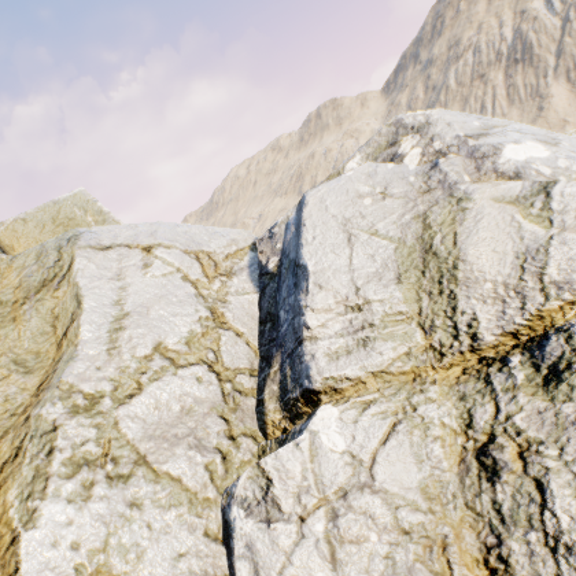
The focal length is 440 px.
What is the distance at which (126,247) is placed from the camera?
727 centimetres

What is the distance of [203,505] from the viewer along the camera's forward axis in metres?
4.68

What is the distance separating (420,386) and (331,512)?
153 centimetres

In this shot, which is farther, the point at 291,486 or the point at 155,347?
the point at 155,347

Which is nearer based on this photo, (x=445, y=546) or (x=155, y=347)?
(x=445, y=546)

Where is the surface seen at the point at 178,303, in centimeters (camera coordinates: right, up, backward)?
(-169, -27, -673)

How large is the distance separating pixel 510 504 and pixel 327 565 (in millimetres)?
1610

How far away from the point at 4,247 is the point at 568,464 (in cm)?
1271

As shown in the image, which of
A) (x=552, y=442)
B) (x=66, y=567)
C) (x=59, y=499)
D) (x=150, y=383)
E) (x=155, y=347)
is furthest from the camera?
(x=155, y=347)

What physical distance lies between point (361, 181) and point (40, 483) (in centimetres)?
520

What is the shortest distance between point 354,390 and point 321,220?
2334mm

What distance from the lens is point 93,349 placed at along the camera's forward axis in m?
5.56

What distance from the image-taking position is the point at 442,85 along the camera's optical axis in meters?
73.5

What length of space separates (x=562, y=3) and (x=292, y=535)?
243 feet

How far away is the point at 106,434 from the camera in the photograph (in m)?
4.84

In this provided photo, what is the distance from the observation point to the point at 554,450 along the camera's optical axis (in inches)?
135

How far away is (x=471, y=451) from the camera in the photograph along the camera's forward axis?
12.6 ft

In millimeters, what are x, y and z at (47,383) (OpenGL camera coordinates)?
(-3045, -1218, -5342)

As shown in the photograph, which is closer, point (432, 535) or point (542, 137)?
point (432, 535)

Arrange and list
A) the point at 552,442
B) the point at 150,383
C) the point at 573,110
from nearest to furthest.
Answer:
the point at 552,442 → the point at 150,383 → the point at 573,110

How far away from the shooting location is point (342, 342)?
488 cm

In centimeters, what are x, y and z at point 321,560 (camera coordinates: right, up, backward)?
(29, -239, -362)

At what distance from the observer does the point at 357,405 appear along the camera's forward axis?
4.47 meters
